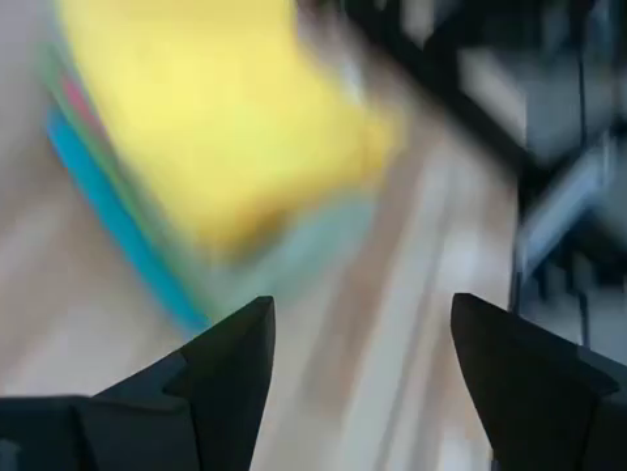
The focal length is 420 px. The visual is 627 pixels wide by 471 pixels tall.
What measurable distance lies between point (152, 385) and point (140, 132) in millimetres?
159

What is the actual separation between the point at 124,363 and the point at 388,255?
0.732ft

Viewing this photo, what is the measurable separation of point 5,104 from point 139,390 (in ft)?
0.864

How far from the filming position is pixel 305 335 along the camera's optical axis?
292mm

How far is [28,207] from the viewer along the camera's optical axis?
0.233m

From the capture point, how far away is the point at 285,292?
0.975 ft

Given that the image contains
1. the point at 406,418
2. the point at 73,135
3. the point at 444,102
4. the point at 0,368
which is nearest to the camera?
the point at 0,368

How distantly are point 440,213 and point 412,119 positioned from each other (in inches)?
4.69

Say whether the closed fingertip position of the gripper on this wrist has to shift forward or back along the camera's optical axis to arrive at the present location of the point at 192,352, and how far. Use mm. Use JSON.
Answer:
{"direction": "back", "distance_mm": 36}

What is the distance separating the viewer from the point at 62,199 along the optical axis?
24.4 centimetres

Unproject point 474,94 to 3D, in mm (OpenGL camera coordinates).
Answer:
(201, 175, -522)

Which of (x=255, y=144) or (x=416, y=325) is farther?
(x=416, y=325)

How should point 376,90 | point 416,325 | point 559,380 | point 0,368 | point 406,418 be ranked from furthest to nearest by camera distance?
point 376,90 > point 416,325 > point 406,418 > point 0,368 > point 559,380

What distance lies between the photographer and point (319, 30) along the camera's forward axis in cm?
45.0

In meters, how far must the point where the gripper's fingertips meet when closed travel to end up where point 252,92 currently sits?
0.150

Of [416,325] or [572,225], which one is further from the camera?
[572,225]

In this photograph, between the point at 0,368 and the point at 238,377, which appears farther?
the point at 0,368

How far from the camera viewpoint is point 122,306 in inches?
9.36

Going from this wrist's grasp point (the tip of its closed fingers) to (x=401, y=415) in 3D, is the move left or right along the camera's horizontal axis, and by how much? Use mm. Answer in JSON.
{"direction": "right", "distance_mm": 52}

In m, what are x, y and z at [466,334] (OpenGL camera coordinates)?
(0.035, -0.022, -0.095)

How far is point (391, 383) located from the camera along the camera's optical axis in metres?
0.314

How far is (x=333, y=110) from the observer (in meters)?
0.231

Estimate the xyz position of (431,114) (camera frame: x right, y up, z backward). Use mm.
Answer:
(142, 145, -504)

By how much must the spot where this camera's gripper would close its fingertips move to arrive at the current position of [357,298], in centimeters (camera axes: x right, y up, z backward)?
(2.2, -2.9, -22.0)

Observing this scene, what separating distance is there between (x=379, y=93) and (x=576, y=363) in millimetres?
434

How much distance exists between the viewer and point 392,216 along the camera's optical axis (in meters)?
0.390

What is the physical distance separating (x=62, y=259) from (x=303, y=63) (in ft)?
0.559
